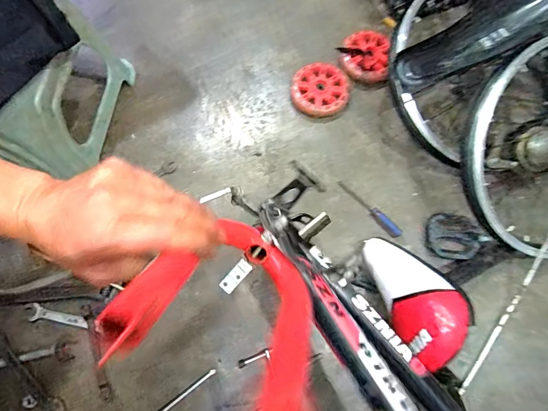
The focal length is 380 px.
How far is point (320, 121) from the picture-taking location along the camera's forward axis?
0.67 metres

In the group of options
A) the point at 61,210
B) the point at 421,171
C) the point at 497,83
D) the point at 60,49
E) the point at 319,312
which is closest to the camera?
the point at 61,210

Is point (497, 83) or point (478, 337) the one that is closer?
point (497, 83)

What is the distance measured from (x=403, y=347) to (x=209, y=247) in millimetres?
316

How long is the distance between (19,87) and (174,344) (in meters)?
0.41

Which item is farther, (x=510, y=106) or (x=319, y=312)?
(x=510, y=106)

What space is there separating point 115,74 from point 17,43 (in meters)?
0.20

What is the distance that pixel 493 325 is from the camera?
23.19 inches

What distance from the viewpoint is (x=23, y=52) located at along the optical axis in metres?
0.42

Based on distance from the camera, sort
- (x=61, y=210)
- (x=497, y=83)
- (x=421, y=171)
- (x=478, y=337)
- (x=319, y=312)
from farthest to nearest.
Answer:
1. (x=421, y=171)
2. (x=478, y=337)
3. (x=497, y=83)
4. (x=319, y=312)
5. (x=61, y=210)

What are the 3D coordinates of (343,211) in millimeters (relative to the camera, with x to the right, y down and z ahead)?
(114, 10, 639)

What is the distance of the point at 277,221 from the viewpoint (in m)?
0.39

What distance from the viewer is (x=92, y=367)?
53.9cm

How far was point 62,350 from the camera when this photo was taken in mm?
543

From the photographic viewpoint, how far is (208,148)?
2.141ft

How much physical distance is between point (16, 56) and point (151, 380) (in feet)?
1.53

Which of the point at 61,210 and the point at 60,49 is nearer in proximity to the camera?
the point at 61,210

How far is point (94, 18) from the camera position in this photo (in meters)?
0.69

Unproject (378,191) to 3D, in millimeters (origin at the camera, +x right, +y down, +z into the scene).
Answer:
(172, -23, 647)

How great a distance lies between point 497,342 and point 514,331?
0.100 ft

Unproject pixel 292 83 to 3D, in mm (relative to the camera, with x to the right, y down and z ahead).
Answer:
(31, -216, 670)

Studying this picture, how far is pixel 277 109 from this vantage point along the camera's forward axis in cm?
67.8

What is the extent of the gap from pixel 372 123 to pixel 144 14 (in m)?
0.48
